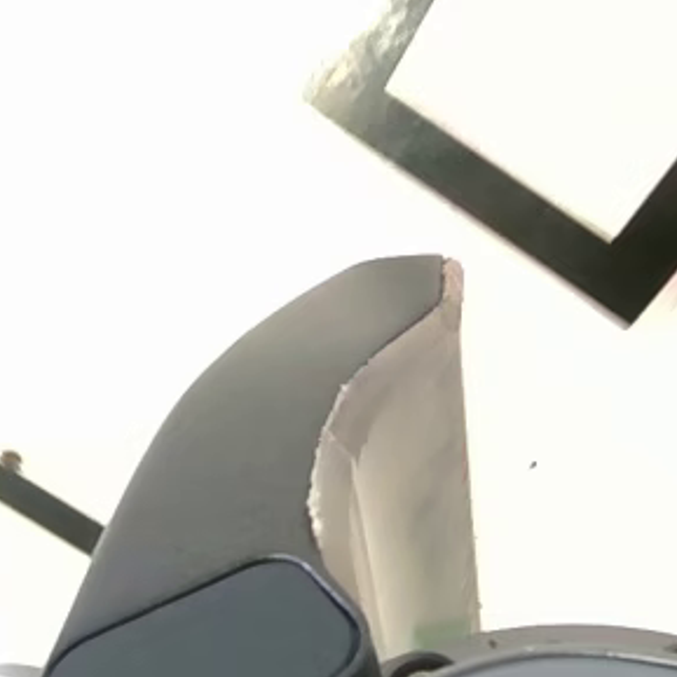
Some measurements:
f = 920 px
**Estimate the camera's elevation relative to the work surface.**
22.9 cm

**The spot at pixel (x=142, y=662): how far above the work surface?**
18.5 cm

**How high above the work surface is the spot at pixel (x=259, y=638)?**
18.3 cm

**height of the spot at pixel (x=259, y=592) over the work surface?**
17.9 cm

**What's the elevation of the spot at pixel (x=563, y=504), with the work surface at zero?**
0.0 cm

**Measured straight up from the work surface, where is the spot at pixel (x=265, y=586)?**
17.8 cm

